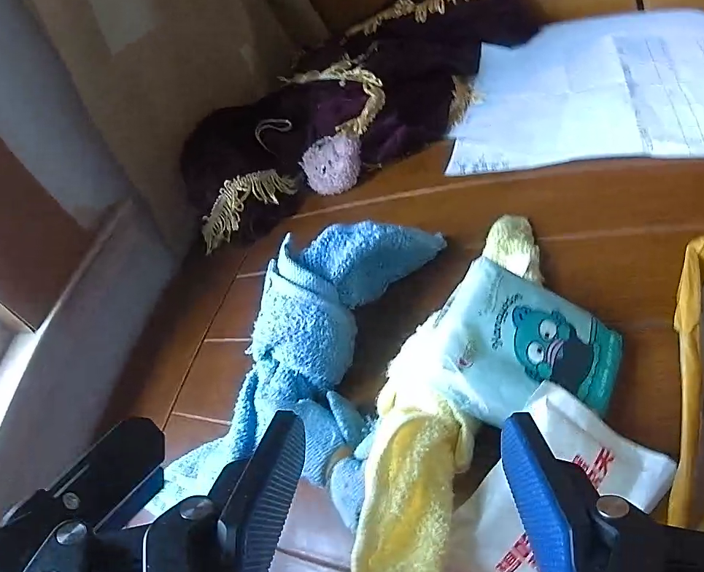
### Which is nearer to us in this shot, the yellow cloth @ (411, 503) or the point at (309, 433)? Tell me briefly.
The closer one is the yellow cloth @ (411, 503).

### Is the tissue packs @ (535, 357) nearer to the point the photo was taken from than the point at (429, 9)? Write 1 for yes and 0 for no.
1

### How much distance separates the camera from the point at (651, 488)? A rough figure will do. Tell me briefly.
It's 12 centimeters away.

